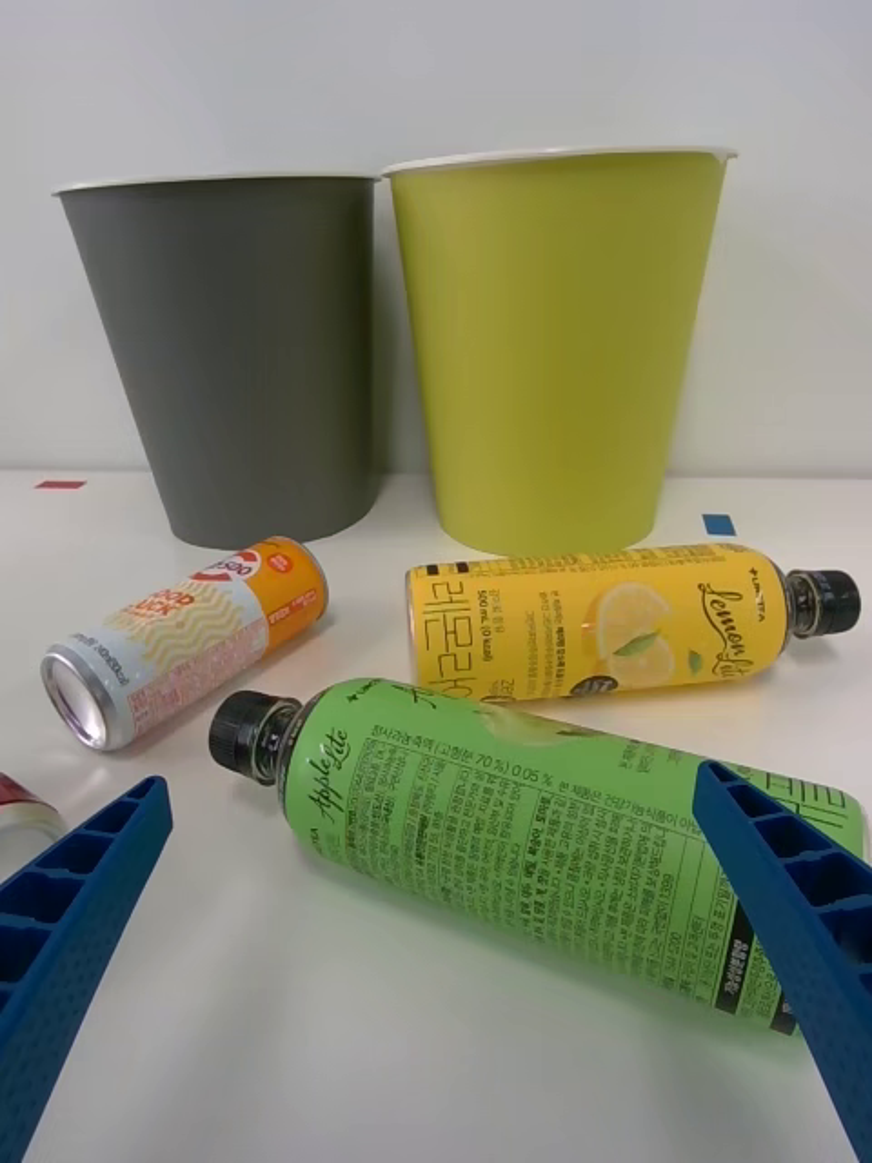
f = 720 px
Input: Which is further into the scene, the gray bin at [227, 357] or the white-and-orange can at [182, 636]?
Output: The gray bin lies farther out.
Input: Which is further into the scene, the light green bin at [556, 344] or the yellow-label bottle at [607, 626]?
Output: The light green bin lies farther out.
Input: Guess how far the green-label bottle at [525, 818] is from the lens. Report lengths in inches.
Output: Depth: 7.6 inches.
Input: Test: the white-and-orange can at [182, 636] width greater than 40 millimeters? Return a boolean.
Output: True
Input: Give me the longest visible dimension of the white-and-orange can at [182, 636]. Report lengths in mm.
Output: Looks like 139 millimeters.
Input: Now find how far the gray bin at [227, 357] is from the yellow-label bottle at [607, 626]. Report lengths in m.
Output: Looks like 0.285 meters.
